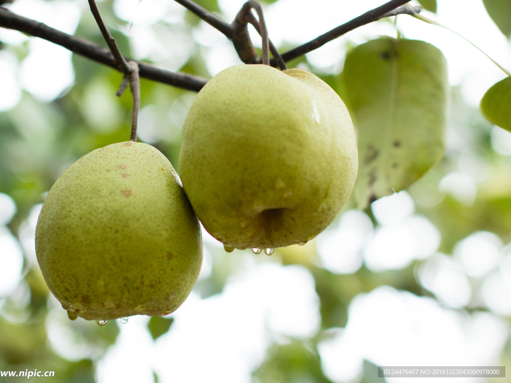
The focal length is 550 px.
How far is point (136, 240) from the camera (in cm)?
22.9
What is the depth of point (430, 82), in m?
0.331
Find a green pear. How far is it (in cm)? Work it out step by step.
Position in the image: (267, 156)
Opposite edges: (262, 247), (272, 68)
Apparent size = √((272 - 262)² + (247 - 68)²) = 179 px
Actual size ≈ 7.5 cm
Distance from the camera = focal length × actual size / apparent size = 550 × 7.5 / 179 = 23.0 cm
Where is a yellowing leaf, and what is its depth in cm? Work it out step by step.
Position in the image: (396, 112)
Opposite edges: (388, 194), (401, 39)
Apparent size = √((401 - 388)² + (194 - 39)²) = 156 px
Actual size ≈ 9.6 cm
Distance from the camera = focal length × actual size / apparent size = 550 × 9.6 / 156 = 33.8 cm
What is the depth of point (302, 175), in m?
0.223
